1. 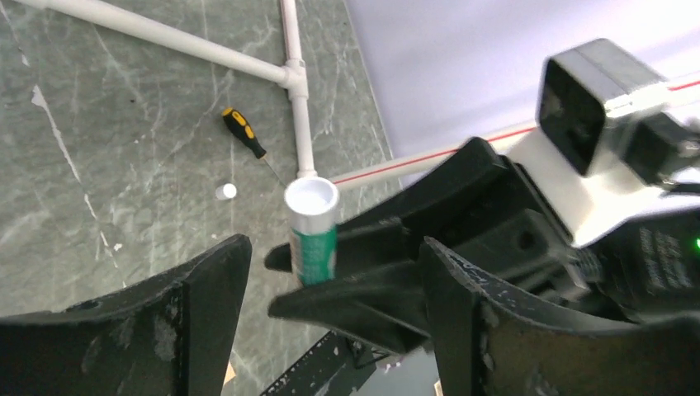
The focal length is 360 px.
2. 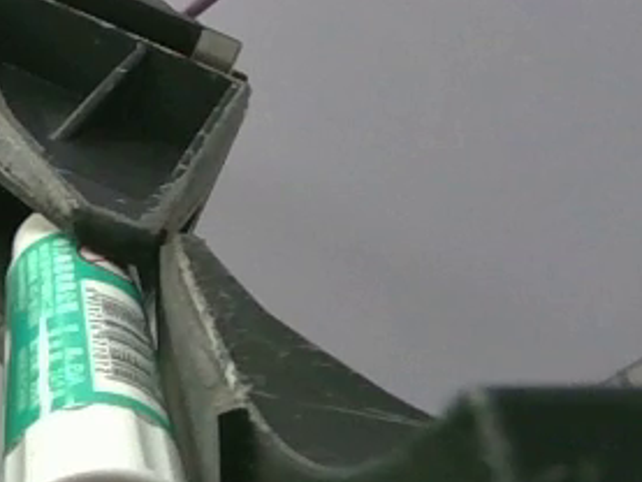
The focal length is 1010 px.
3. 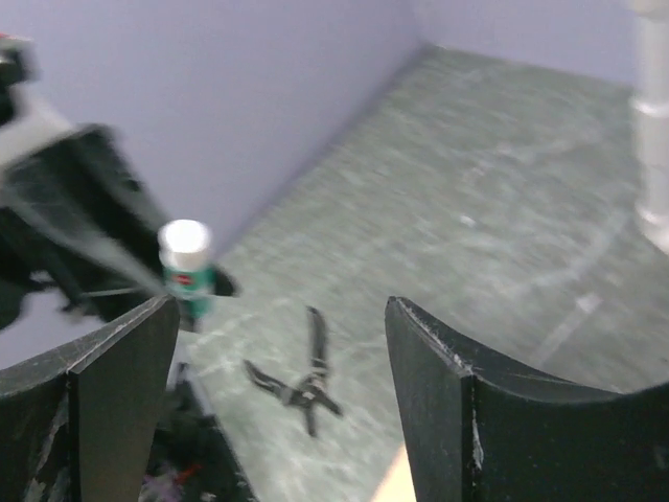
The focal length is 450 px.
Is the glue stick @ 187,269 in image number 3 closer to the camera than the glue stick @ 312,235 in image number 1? no
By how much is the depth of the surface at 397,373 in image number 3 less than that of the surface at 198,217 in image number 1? 32.2 centimetres
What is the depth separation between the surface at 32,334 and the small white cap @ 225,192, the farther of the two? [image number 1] 41.9 centimetres
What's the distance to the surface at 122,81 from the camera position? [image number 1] 40.9 centimetres
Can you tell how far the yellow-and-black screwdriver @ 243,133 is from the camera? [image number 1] 50.3 centimetres
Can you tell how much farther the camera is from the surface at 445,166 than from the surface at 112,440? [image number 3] 59.3 centimetres
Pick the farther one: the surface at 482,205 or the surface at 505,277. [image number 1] the surface at 482,205
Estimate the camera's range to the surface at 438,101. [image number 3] 77.3 centimetres
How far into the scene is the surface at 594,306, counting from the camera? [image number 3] 48.8 centimetres
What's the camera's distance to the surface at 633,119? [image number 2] 70.9 centimetres
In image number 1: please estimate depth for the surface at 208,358 10.5 centimetres
